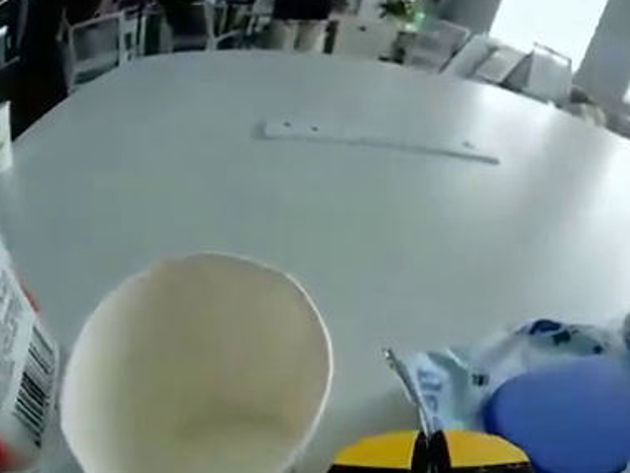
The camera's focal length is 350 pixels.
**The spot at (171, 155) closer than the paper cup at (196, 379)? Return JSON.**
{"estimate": false}

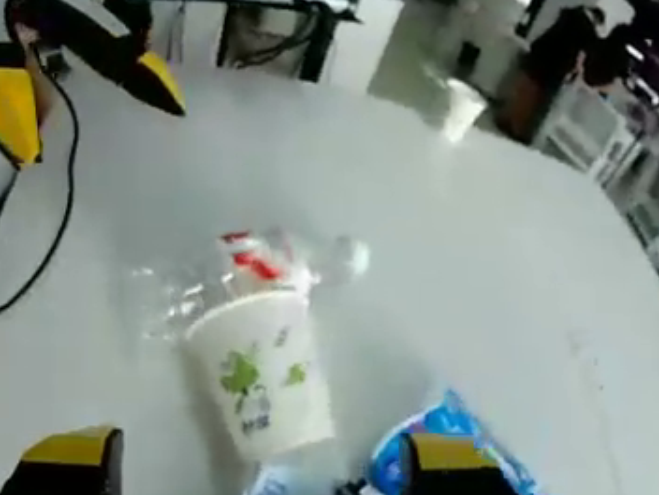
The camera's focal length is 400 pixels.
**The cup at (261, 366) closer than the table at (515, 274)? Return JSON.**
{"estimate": true}

